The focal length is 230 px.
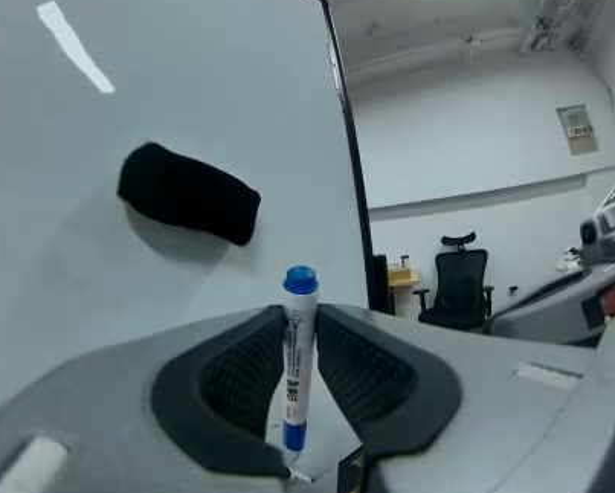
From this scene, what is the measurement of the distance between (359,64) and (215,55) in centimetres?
283.8

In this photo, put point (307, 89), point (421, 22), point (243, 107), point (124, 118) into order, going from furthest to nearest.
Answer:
point (421, 22) > point (307, 89) > point (243, 107) > point (124, 118)

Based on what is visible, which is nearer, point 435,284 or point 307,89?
point 307,89

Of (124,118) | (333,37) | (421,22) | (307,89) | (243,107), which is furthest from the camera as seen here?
(421,22)

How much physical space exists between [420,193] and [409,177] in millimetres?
211

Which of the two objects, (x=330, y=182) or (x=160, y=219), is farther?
(x=330, y=182)

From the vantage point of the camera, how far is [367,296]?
0.351 m

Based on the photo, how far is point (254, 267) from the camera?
239 millimetres

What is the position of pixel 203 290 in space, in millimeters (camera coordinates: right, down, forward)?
(-95, 44, 206)

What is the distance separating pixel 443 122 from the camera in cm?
216.7

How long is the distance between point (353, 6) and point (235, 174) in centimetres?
265.1

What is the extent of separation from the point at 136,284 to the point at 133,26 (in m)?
0.275

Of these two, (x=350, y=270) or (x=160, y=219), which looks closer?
(x=160, y=219)

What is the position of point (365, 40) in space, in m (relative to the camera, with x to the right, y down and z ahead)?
(0.729, -2.389, 2.003)

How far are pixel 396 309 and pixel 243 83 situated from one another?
263.3 cm

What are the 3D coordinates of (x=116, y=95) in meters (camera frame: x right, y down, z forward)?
(-0.182, -0.133, 0.146)

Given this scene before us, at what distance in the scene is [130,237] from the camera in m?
0.166

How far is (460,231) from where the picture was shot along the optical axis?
7.325 ft

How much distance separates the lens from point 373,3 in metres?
1.453

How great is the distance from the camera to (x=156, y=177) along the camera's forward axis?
14.7 cm

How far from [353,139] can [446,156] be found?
249.0cm

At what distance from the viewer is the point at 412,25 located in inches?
67.49

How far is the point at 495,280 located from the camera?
6.954 ft
